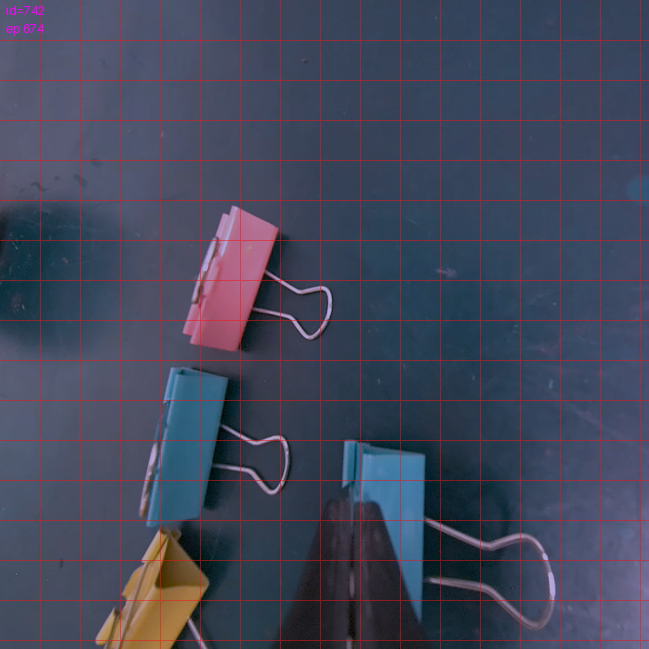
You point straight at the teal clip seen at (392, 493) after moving 0.013 metres to the right and 0.011 metres up.
